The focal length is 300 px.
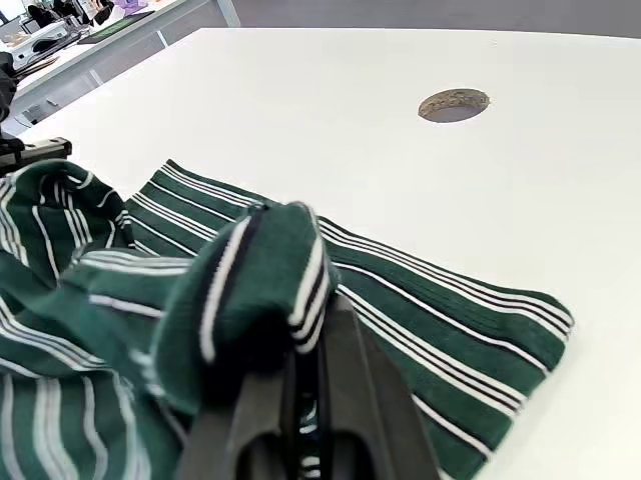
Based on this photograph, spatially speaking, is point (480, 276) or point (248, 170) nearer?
point (480, 276)

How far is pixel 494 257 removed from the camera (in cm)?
18.0

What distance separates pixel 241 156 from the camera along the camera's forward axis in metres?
0.326

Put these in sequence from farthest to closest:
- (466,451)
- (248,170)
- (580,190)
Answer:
1. (248,170)
2. (580,190)
3. (466,451)

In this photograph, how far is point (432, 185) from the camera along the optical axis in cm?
23.2

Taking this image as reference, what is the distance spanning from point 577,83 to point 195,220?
0.356 m

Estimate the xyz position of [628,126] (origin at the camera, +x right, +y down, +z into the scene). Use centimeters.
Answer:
(22.7, -9.8, 21.7)

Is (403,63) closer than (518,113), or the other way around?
(518,113)

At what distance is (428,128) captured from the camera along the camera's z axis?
0.280 metres

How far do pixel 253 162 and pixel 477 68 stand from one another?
0.250 metres

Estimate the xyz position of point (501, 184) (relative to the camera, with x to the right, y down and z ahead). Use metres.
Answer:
(0.130, -0.054, 0.216)

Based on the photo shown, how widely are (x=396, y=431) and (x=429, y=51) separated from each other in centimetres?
43.1

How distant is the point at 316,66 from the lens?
1.390 ft

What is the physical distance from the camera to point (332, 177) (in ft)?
0.881

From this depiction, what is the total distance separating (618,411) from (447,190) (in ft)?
0.512

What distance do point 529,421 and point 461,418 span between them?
0.094 feet

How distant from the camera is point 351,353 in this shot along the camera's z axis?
6.3 cm

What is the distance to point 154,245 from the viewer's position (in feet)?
0.844

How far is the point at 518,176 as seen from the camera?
0.712 feet

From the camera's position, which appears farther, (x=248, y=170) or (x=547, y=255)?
(x=248, y=170)

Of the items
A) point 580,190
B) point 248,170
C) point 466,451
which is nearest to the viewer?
point 466,451

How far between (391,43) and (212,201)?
1.069ft

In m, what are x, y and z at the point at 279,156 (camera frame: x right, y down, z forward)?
(-0.039, -0.106, 0.308)
